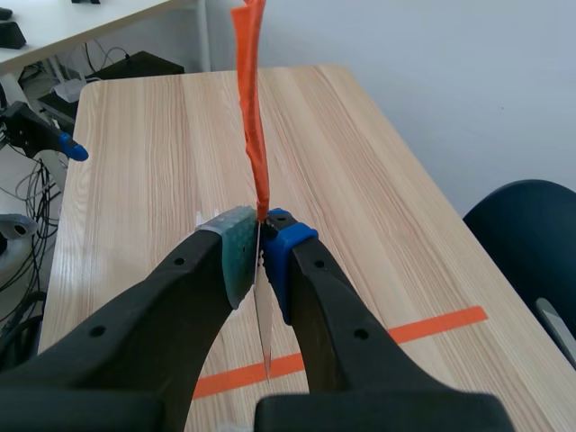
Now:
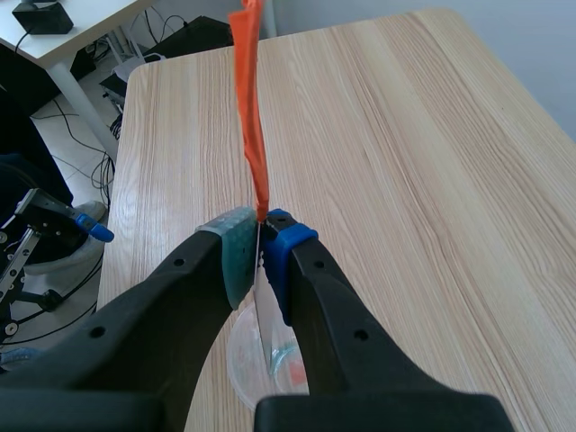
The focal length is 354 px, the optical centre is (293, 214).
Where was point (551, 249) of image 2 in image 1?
[396, 222]
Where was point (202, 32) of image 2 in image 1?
[143, 65]
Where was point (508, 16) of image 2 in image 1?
[388, 77]
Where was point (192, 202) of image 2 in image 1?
[137, 186]
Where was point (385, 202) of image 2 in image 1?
[288, 190]
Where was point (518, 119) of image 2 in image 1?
[383, 142]
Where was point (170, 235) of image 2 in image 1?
[118, 210]
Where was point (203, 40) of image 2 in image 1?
[144, 71]
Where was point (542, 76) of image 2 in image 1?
[413, 122]
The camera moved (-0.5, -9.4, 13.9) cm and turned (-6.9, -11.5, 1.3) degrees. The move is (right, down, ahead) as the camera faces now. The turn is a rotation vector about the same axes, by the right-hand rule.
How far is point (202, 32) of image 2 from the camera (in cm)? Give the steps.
Same point in image 1: (143, 65)
Lens distortion: small
With the camera's turn undone = (143, 65) rotated by (6.9, 11.5, -1.3) degrees = (211, 26)
Disparity in x = 211 − 202 = 9 px, too small to triangulate
Estimated depth ≈ 112.6 cm
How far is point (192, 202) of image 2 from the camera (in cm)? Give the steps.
Same point in image 1: (137, 186)
Lens distortion: small
With the camera's turn undone = (137, 186) rotated by (6.9, 11.5, -1.3) degrees = (213, 148)
Disparity in y = 148 − 202 = -54 px
Pixels from centre = 148 − 214 = -66 px
Depth = (focal length × move down − pixels from centre × move ahead) / disparity = (354 × (-9.4) − (-66) × 13.9) / (-54) = (-3327.6 − (-917.4)) / (-54) = -2410.2 / (-54) = 44.6 cm
